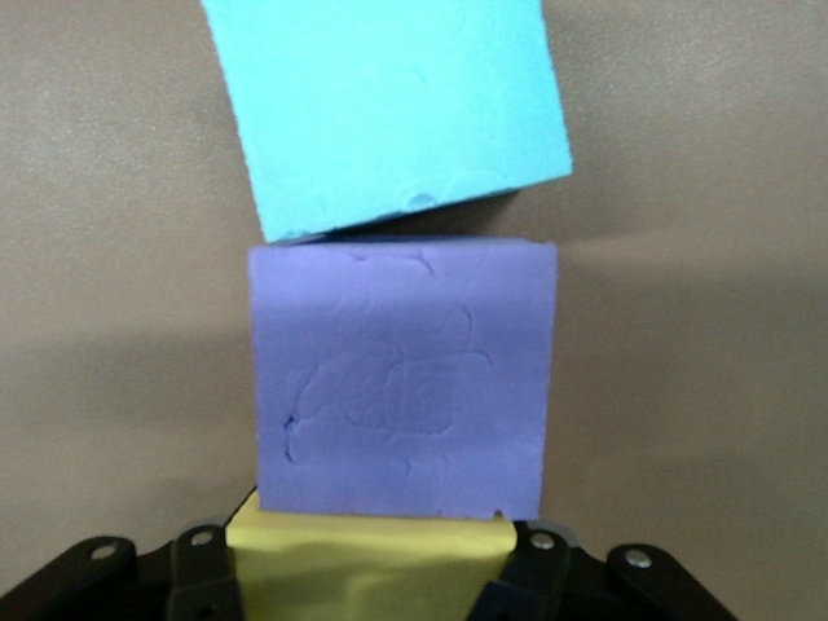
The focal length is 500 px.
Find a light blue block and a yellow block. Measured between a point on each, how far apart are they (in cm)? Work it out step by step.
Light blue block: at (388, 110), depth ≈ 9.5 cm
Yellow block: at (369, 571), depth ≈ 10.9 cm
Offset in the image plane ≈ 9.5 cm
Depth offset = 10.9 − 9.5 = 1.4 cm
Distance = √(offset in the image plane² + depth offset²) = √(9.5² + 1.4²) = 9.6 cm
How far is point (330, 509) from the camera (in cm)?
11.0
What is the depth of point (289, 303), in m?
0.100
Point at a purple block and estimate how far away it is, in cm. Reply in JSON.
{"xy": [401, 382], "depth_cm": 10.1}
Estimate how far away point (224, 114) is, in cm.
14.8
